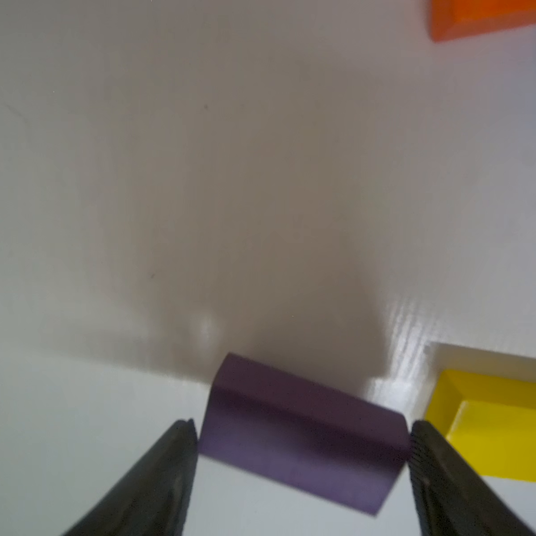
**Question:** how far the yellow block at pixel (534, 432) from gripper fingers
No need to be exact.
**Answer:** Around 8 centimetres

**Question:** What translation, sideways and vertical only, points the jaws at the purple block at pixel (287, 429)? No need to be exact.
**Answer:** Left: 0 centimetres, then up: 1 centimetre

